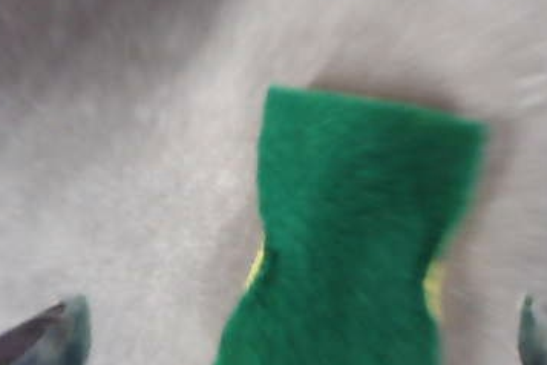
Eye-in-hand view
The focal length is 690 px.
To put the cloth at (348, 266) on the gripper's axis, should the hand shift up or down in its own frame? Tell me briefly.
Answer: It's down.
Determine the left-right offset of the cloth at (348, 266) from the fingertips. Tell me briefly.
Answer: 1.3 cm right or so.
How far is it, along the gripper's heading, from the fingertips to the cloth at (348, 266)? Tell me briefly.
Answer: About 6.7 cm, forward only.
